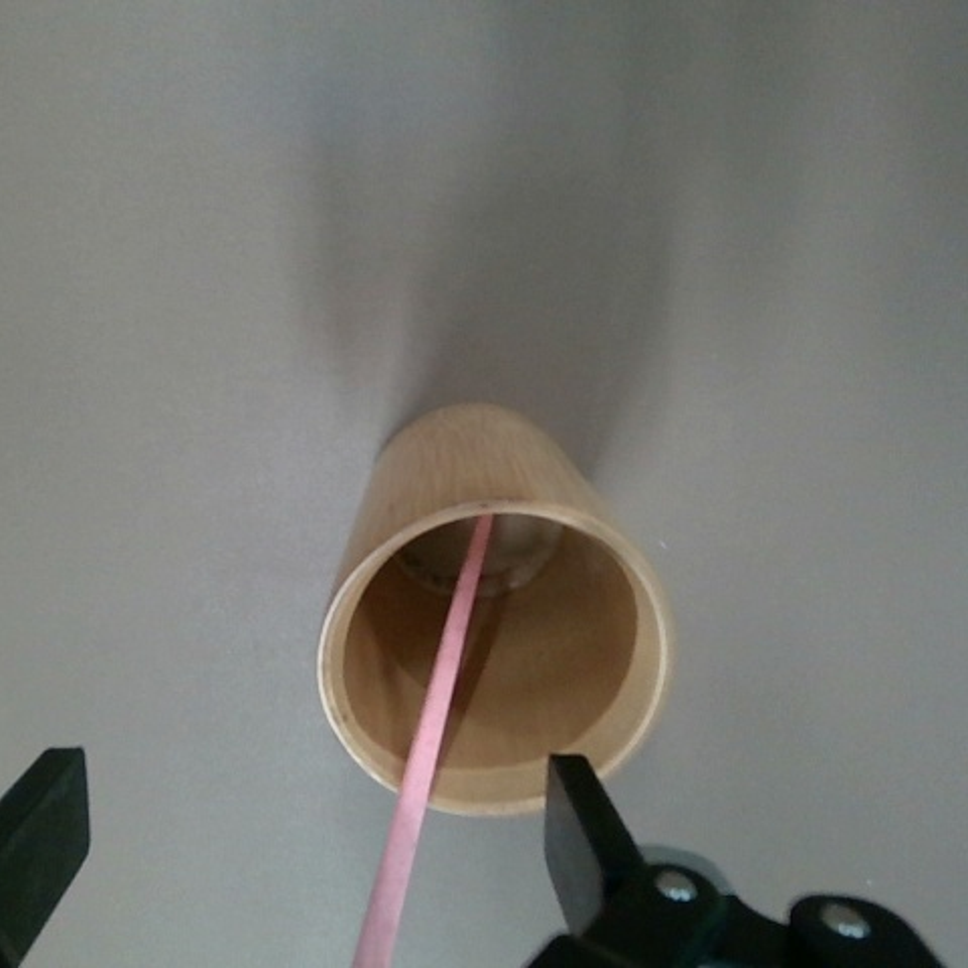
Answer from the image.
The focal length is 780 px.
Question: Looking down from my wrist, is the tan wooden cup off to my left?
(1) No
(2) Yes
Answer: 1

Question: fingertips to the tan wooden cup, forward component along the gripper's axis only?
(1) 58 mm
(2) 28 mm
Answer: 1

